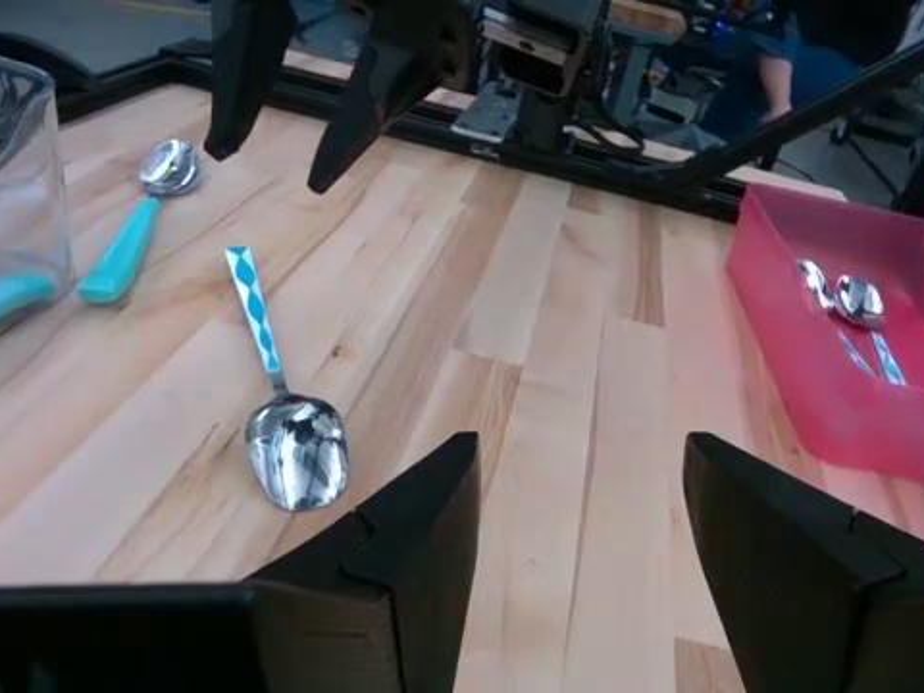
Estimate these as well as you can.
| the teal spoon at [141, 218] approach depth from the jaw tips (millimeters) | 297 |
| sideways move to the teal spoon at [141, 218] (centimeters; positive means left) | 25.4 |
